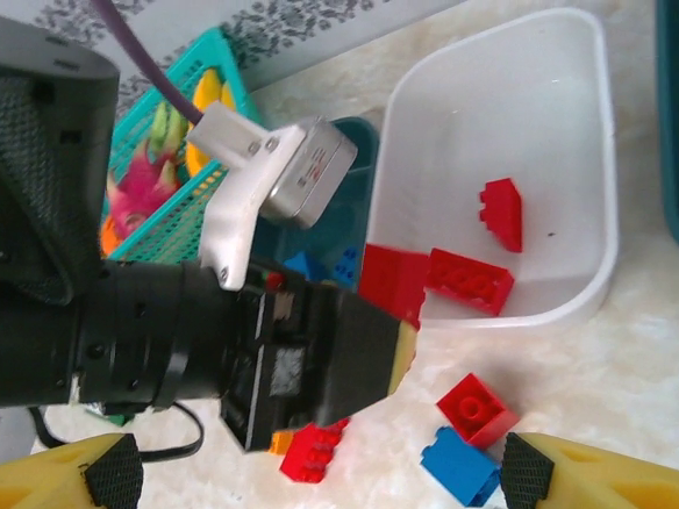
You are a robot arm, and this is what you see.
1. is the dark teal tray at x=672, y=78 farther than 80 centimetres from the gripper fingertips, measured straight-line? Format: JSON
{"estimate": false}
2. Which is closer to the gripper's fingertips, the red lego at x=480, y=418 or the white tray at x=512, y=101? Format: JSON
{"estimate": "red lego"}
